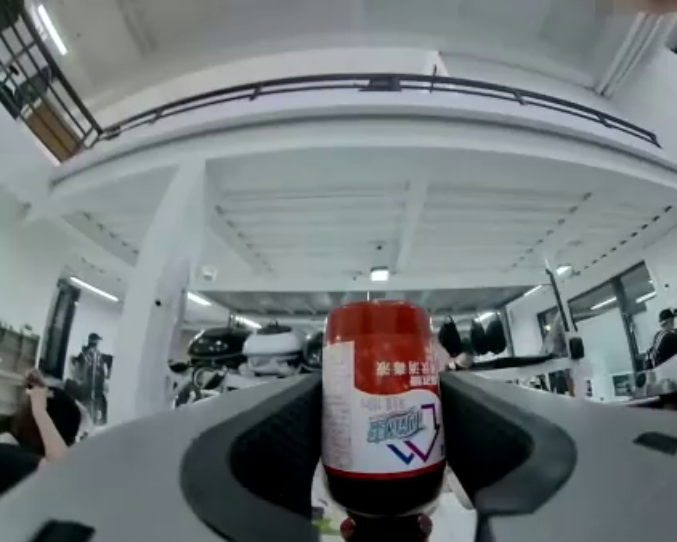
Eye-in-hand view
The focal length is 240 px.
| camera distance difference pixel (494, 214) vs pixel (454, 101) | 83cm |
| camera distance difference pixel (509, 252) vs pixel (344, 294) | 156cm |
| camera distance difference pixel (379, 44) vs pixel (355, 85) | 48cm |
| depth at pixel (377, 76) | 185cm |
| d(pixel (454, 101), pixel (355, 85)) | 107cm |
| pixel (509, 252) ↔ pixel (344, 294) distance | 271cm |
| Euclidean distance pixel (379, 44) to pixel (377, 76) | 118cm |
